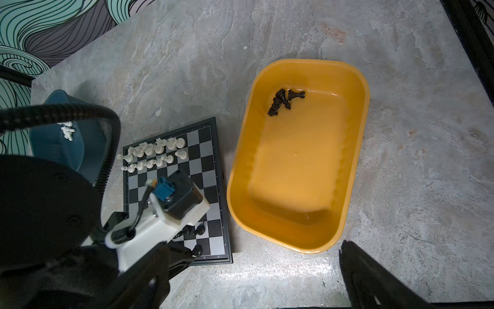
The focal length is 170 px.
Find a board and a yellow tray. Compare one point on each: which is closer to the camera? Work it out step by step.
Board: at (201, 165), depth ~ 33.6 cm
Yellow tray: at (290, 183), depth ~ 29.8 cm
Depths: 29.8 < 33.6
Answer: yellow tray
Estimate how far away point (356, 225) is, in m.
0.262
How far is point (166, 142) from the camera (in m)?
0.339
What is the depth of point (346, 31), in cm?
30.7
